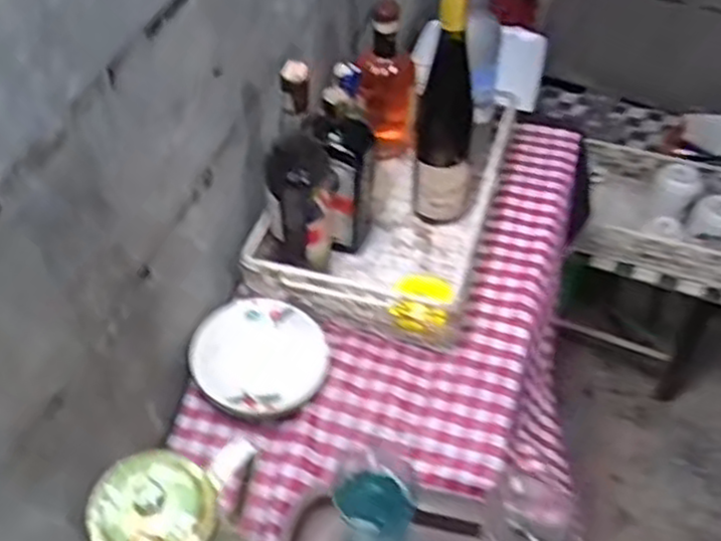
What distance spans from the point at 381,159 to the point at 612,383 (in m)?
0.846

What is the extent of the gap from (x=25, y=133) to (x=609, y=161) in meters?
1.268

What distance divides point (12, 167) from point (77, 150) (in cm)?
7.0

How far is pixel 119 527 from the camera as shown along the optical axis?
0.571 m

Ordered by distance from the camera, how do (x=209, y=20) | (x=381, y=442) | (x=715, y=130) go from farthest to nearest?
(x=715, y=130), (x=381, y=442), (x=209, y=20)

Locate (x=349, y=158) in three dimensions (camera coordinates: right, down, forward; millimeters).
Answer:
(-13, -128, 871)

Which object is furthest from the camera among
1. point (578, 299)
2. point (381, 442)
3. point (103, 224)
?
point (578, 299)

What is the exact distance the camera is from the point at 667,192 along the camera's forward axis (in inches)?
56.02

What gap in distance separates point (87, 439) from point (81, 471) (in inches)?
1.08

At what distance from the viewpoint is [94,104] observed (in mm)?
569

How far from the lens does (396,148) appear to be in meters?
1.096

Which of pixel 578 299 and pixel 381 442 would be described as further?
pixel 578 299

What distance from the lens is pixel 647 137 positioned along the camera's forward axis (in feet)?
5.559

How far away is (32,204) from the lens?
1.744ft

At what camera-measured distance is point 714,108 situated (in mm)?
1753

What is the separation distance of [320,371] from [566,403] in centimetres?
112.8

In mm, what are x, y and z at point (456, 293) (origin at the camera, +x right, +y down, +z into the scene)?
(105, 25, 860)

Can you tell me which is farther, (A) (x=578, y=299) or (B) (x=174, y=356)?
(A) (x=578, y=299)

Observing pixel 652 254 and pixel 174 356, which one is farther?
pixel 652 254

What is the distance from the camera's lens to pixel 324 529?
76.8 centimetres

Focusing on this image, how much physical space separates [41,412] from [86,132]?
22.5cm

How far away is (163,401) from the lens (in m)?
0.827

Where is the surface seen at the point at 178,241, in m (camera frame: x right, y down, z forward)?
(-0.186, -0.029, 0.771)
